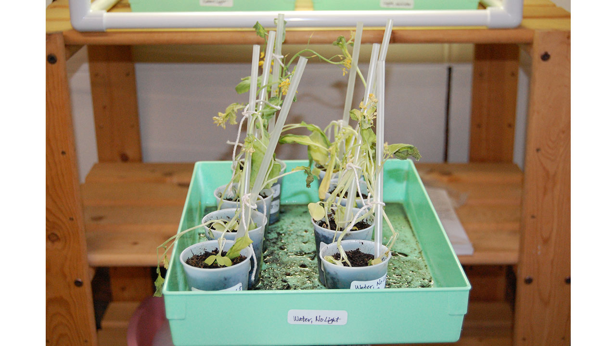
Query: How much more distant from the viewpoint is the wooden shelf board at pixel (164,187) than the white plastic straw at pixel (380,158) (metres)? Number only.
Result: 0.53
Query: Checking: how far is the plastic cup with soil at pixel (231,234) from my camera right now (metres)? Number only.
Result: 0.98
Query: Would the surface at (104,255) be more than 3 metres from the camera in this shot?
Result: no
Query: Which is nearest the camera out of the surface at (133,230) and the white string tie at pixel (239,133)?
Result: white string tie at pixel (239,133)
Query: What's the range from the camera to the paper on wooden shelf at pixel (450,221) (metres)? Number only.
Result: 1.34
